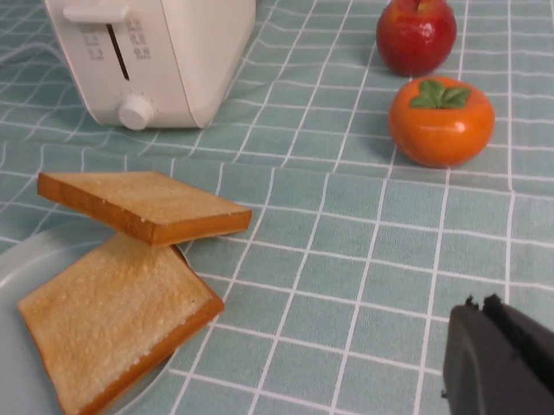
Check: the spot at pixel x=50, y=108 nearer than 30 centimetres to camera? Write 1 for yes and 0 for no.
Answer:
0
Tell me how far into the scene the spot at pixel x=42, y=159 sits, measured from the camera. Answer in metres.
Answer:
In camera coordinates, the spot at pixel x=42, y=159 has a depth of 0.521 metres.
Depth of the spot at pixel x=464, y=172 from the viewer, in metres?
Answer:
The spot at pixel x=464, y=172 lies at roughly 0.443 metres from the camera.
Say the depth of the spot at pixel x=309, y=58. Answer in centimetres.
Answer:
From the viewpoint of this photo, the spot at pixel x=309, y=58 is 60.4 centimetres away.
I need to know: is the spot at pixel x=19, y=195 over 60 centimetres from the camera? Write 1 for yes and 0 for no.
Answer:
0
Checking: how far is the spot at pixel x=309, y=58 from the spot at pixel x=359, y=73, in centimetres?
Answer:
The actual distance between the spot at pixel x=309, y=58 and the spot at pixel x=359, y=73 is close to 6.7 centimetres.
